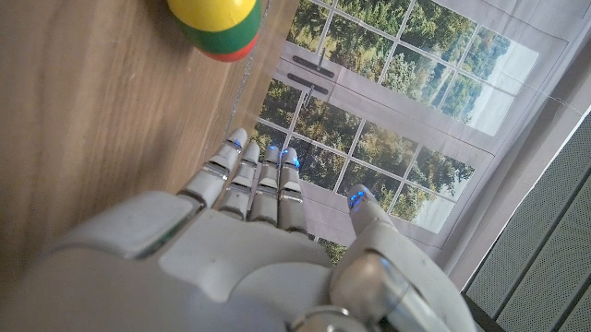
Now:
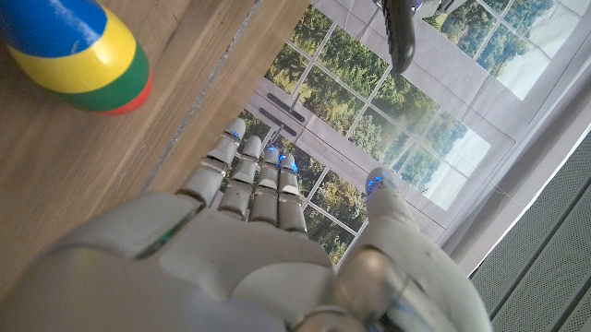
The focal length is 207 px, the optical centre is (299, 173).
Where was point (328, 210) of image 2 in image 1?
[371, 162]
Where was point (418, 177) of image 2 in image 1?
[460, 107]
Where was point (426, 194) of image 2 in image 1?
[470, 123]
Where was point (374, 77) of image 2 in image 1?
[400, 9]
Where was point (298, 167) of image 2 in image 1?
[335, 125]
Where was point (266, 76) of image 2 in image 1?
[288, 38]
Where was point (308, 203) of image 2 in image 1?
[350, 158]
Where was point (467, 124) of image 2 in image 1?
[510, 37]
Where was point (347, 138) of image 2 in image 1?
[380, 84]
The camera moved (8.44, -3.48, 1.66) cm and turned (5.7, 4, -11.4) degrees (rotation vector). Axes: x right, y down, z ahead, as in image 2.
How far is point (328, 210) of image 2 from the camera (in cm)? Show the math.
In image 1: (371, 162)
Lens distortion: small
With the camera's turn undone = (371, 162) rotated by (-5.7, -4, 11.4) degrees = (354, 195)
Parallax in x = 354 - 328 = 26 px
Pixels from centre = 354 - 299 = 55 px
Depth = (focal length · move right - pixels from centre · move ahead) / parallax = (207 · 8.44 - 55 · 1.66) / 26 = (1747.08 - 91.3) / 26 = 1655.78 / 26 = 63.7 cm
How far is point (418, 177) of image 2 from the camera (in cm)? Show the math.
In image 1: (460, 107)
Lens distortion: small
With the camera's turn undone = (460, 107) rotated by (-5.7, -4, 11.4) degrees = (442, 161)
Parallax in x = 442 - 418 = 24 px
Pixels from centre = 442 - 299 = 143 px
Depth = (focal length · move right - pixels from centre · move ahead) / parallax = (207 · 8.44 - 143 · 1.66) / 24 = (1747.08 - 237.38) / 24 = 1509.7 / 24 = 62.9 cm
